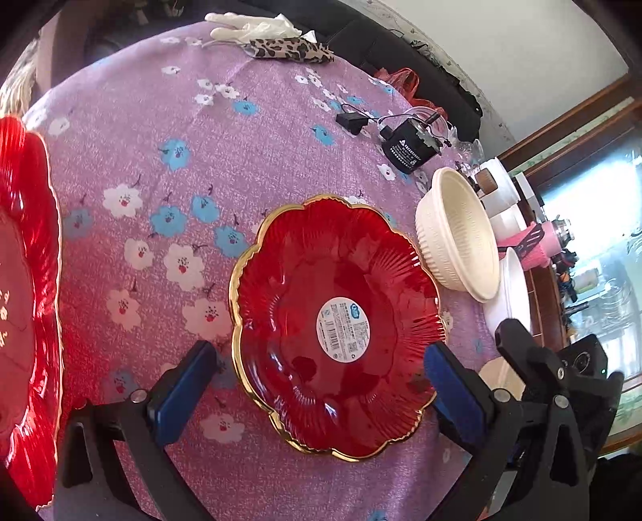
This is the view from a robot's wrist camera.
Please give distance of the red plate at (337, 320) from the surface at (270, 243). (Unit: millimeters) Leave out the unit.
68
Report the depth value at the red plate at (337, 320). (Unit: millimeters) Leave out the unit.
158
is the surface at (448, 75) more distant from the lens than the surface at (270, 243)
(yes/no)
yes
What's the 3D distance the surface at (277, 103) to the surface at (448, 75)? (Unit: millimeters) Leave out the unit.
1473
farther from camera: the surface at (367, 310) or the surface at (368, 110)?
surface at (368, 110)
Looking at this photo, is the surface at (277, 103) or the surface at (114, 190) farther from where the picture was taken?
surface at (277, 103)
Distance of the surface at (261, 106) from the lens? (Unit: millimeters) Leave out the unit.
193
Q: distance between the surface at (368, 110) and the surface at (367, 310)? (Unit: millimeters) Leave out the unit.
306
